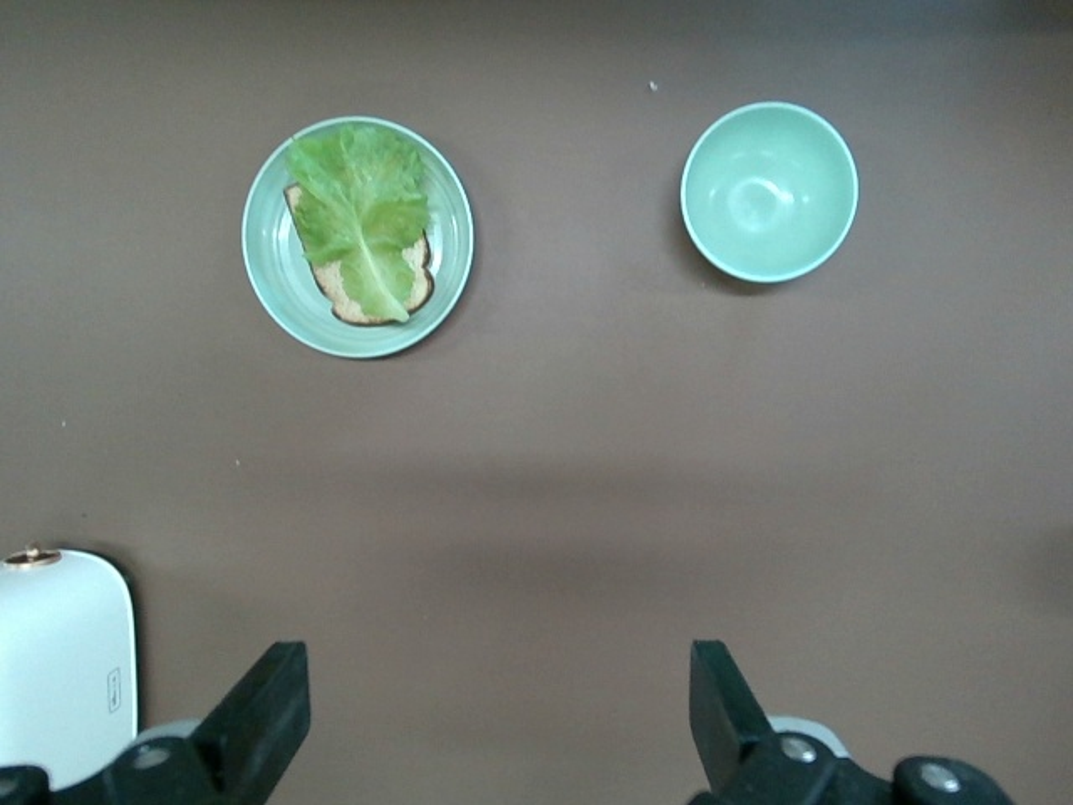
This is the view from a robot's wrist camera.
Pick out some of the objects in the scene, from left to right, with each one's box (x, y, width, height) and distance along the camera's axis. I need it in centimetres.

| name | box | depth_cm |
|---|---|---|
| white toaster | [0, 547, 137, 243] | 52.9 |
| green plate | [241, 117, 233, 242] | 56.4 |
| bread slice | [285, 184, 149, 141] | 55.7 |
| green lettuce leaf | [287, 124, 142, 198] | 53.4 |
| green bowl | [681, 102, 177, 181] | 53.2 |

